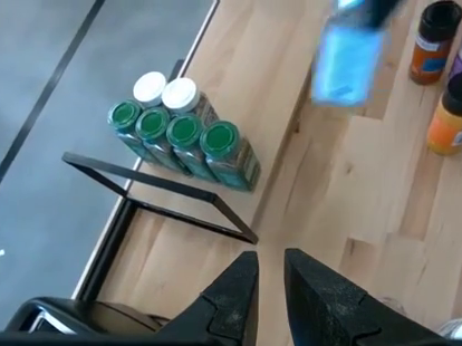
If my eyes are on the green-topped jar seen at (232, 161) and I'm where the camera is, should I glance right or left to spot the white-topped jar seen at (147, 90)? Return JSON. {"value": "left"}
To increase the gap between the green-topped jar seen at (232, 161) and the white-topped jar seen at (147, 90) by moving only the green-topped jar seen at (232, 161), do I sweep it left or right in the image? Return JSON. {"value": "right"}
